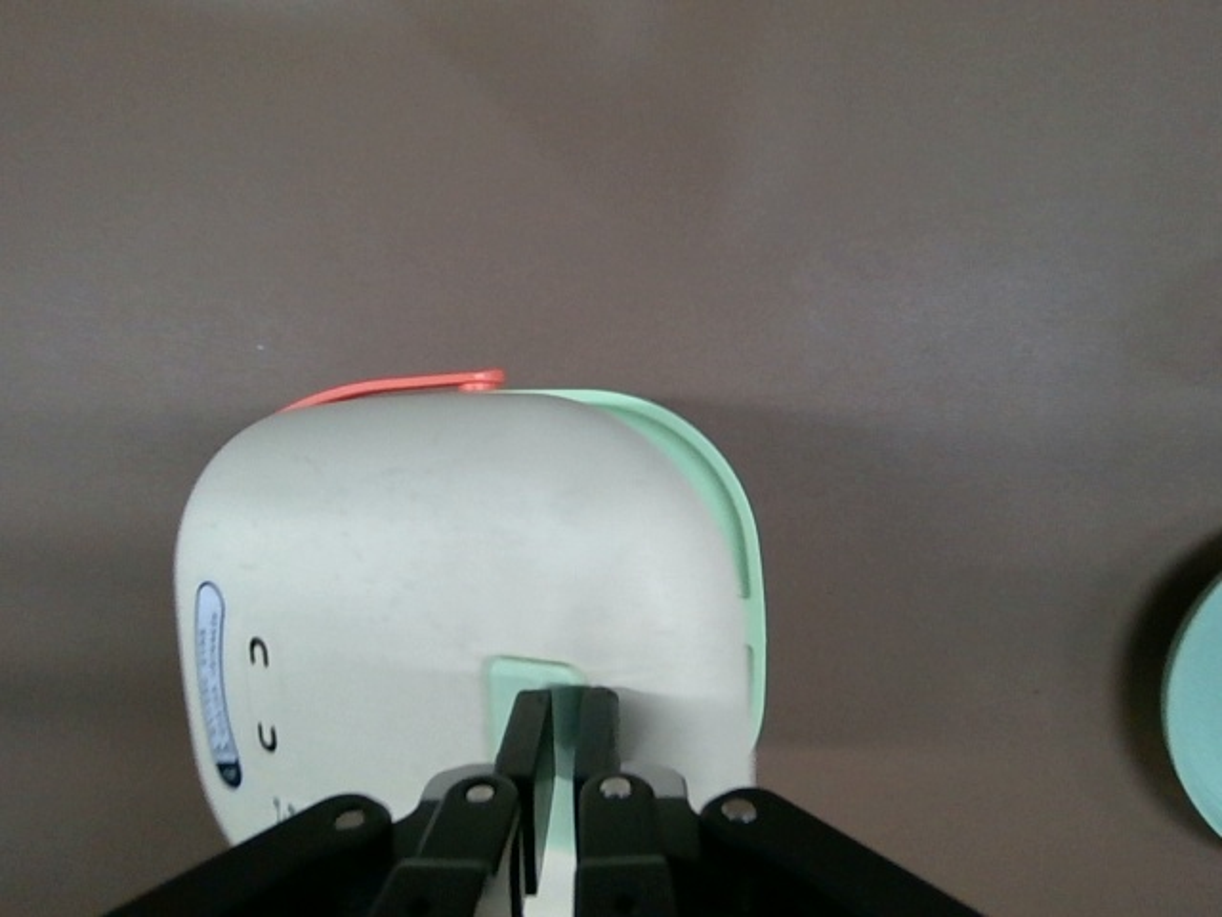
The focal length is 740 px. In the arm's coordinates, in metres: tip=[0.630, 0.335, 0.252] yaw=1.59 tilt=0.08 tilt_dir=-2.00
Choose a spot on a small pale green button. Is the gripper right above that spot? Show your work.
Small pale green button: pixel (545, 669)
Going straight down, the gripper lands at: (637, 515)
Gap right in the image ~ -0.007 m
Gap up in the image ~ 0.007 m (measured in the arm's xy plane; from this camera angle, the point appears below the landing spot)
Image right, in the arm's axes = (cos(yaw), sin(yaw)) = (cos(1.59), sin(1.59)) = (-0.019, 1.000)
Image up, in the arm's axes = (-sin(yaw), cos(yaw)) = (-1.000, -0.019)
Move = gap right * image right + gap up * image up = -0.007 * (-0.019, 1.000) + 0.007 * (-1.000, -0.019) = (-0.007, -0.007) m
Goal = tip + move = (0.630, 0.335) + (-0.007, -0.007) = (0.623, 0.328) m
Length of the move = sqrt((-0.007)**2 + (-0.007)**2) = 0.010 m
Lined up (within 0.02 m)? 0.010 < 0.02, so yes
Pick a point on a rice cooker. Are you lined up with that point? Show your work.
Rice cooker: pixel (459, 574)
Going straight down, the gripper lands at: (637, 515)
Gap right in the image ~ -0.026 m
Gap up in the image ~ 0.028 m (measured in the arm's xy plane; from this camera angle, the point appears below the landing spot)
Image right, in the arm's axes = (cos(yaw), sin(yaw)) = (cos(1.59), sin(1.59)) = (-0.019, 1.000)
Image up, in the arm's axes = (-sin(yaw), cos(yaw)) = (-1.000, -0.019)
Move = gap right * image right + gap up * image up = -0.026 * (-0.019, 1.000) + 0.028 * (-1.000, -0.019) = (-0.028, -0.027) m
Goal = tip + move = (0.630, 0.335) + (-0.028, -0.027) = (0.602, 0.308) m
Length of the move = sqrt((-0.028)**2 + (-0.027)**2) = 0.039 m
Lined up (within 0.02 m)? 0.039 >= 0.02, so no
